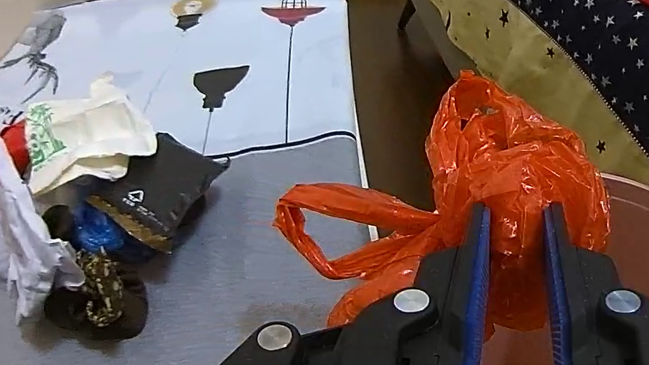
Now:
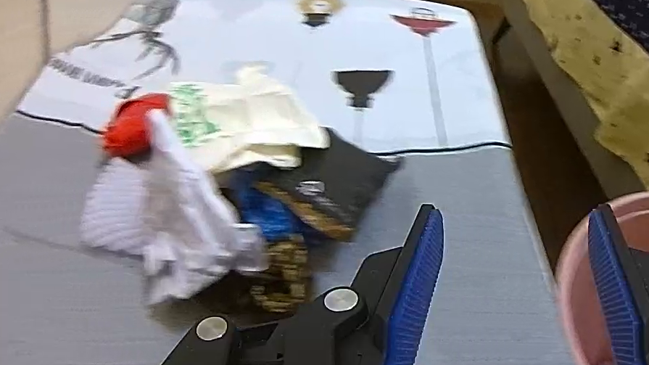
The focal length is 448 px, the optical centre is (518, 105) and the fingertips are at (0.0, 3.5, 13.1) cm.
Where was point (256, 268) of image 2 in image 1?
[78, 283]
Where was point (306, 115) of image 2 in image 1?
[141, 123]
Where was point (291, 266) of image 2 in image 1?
[99, 280]
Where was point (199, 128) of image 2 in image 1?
[48, 146]
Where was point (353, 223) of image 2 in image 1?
[170, 231]
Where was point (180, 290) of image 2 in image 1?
[24, 309]
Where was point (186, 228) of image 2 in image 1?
[18, 248]
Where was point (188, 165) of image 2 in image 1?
[10, 186]
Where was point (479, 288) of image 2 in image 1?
[313, 292]
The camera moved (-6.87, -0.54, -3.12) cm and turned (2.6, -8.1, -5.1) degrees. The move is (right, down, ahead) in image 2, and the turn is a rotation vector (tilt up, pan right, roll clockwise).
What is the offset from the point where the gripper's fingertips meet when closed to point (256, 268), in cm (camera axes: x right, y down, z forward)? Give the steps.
Match in image 1: (78, 283)
Lens distortion: too large to triangulate
Estimated depth ≈ 16.5 cm
Right of the camera ≈ -11.7 cm
Down from the camera ≈ 7.3 cm
From the fingertips = (right, down, depth) - fingertips = (-11.7, 7.3, 16.5) - (0.0, 3.5, 13.1) = (-11.7, 3.8, 3.4) cm
Is that point where the fingertips would close? no
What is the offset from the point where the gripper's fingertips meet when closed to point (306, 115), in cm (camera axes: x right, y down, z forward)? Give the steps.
Match in image 1: (141, 123)
Lens distortion: too large to triangulate
Estimated depth ≈ 27.0 cm
Right of the camera ≈ -13.9 cm
Down from the camera ≈ 0.7 cm
From the fingertips = (right, down, depth) - fingertips = (-13.9, 0.7, 27.0) - (0.0, 3.5, 13.1) = (-13.9, -2.8, 13.9) cm
Is that point where the fingertips would close? no
